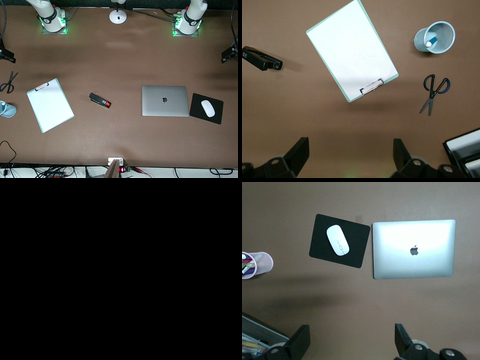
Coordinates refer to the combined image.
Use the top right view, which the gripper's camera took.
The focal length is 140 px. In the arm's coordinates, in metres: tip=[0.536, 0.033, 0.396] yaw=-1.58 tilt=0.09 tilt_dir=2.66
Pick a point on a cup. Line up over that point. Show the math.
Cup: pixel (419, 43)
Where the gripper would land: (362, 84)
Gap right in the picture ≈ 0.189 m
Gap up in the picture ≈ 0.143 m
Picture right, in the arm's axes = (cos(yaw), sin(yaw)) = (cos(-1.58), sin(-1.58)) = (-0.009, -1.000)
Picture up, in the arm's axes = (-sin(yaw), cos(yaw)) = (1.000, -0.009)
Move = gap right * picture right + gap up * picture up = 0.189 * (-0.009, -1.000) + 0.143 * (1.000, -0.009) = (0.141, -0.190) m
New position = tip + move = (0.536, 0.033) + (0.141, -0.190) = (0.677, -0.157) m
Length of the move = sqrt(0.141^2 + (-0.190)^2) = 0.237 m
Lined up before moving (within 0.02 m)? 0.237 >= 0.02, so no
